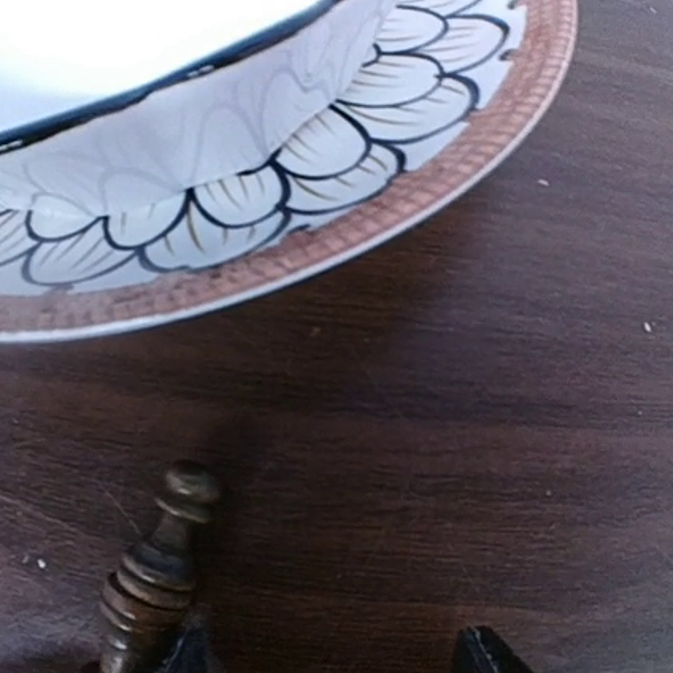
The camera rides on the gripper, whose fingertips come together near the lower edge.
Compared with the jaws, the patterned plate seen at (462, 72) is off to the right.
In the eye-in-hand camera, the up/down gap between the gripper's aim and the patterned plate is 10.5 cm up.
